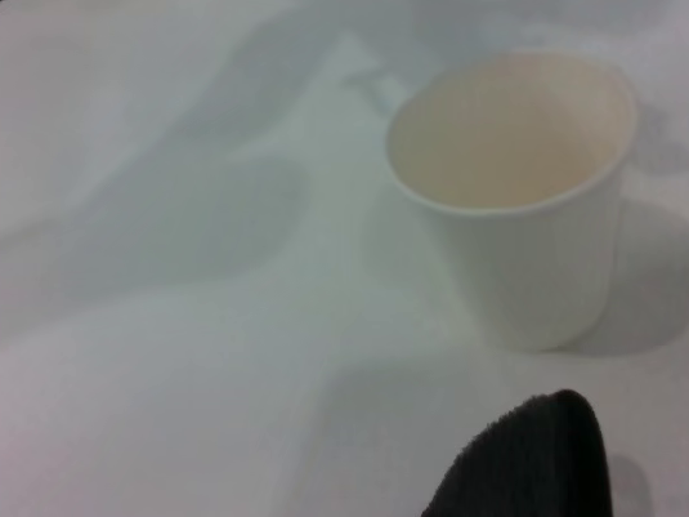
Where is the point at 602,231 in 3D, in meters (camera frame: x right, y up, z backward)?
(0.078, 0.008, -0.237)

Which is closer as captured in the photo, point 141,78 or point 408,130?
point 408,130

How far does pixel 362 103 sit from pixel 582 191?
0.648ft

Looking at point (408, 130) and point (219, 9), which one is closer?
point (408, 130)

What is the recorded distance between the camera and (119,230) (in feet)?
1.253

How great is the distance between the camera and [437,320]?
0.972ft

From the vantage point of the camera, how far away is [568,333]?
0.273 meters

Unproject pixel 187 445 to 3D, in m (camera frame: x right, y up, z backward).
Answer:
(-0.058, -0.069, -0.291)

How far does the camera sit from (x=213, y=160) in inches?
15.69

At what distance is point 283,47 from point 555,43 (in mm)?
154

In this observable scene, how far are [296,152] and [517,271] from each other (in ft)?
0.570

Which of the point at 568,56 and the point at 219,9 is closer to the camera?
the point at 568,56

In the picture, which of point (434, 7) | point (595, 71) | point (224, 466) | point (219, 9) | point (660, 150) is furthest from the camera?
point (219, 9)

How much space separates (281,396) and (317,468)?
34mm

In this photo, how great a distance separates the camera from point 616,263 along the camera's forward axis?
29.0 cm

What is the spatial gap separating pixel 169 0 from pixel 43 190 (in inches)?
6.95

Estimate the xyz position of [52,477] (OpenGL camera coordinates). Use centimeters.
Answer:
(-11.0, -8.2, -29.7)

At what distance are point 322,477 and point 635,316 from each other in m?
0.122

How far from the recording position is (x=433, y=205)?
22.2 centimetres

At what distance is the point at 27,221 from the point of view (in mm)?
406

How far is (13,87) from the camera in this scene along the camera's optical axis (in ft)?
1.655

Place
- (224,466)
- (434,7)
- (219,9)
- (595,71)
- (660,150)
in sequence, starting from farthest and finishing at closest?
1. (219,9)
2. (434,7)
3. (660,150)
4. (224,466)
5. (595,71)

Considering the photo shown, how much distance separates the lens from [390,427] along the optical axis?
10.75 inches
